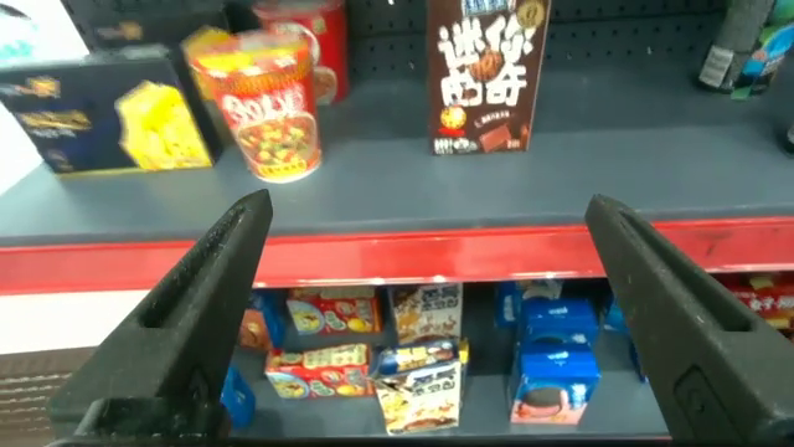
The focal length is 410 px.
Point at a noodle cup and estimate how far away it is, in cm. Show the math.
Position in the image: (268, 101)
Endpoints: (241, 34), (313, 170)
Span in pixels = √((313 − 241)² + (170 − 34)²) = 154 px
Real span ≈ 12.6 cm
Depth = focal length × real span ÷ span in pixels = 410 × 12.6 ÷ 154 = 33.5 cm
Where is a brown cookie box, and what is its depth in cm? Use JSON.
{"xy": [488, 75], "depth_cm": 32.7}
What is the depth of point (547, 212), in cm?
31.1
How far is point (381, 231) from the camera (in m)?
0.31
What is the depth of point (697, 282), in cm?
8.9
